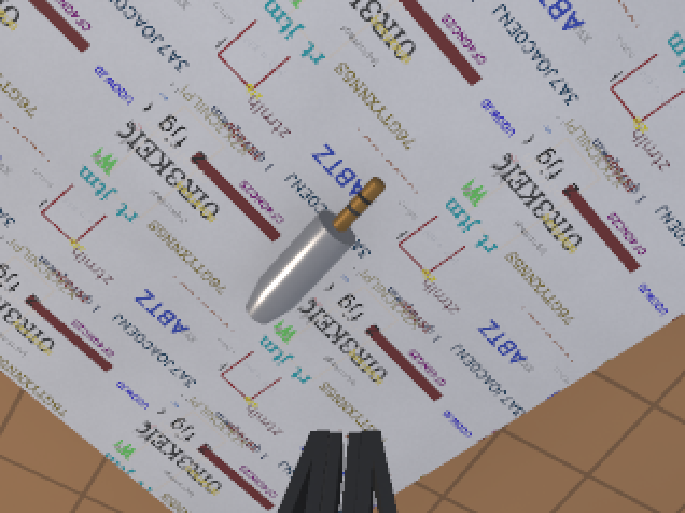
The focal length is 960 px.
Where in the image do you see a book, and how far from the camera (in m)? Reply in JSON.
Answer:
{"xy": [431, 44], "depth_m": 0.183}

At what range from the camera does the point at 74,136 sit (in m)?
0.20

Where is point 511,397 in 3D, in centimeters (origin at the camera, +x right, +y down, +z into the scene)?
(3.9, 3.3, 22.2)

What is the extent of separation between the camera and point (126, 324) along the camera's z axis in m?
0.22

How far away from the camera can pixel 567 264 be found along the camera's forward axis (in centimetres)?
20.4

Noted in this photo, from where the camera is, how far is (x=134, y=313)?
0.722 ft

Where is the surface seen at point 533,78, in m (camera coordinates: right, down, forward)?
(0.037, -0.035, 0.185)

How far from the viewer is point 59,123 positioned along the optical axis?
0.20 metres

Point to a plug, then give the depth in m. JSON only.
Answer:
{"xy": [309, 257], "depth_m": 0.198}

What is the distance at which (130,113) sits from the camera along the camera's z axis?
19.6 centimetres

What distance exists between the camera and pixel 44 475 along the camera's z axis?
11.11 inches

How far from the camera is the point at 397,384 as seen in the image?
0.733ft
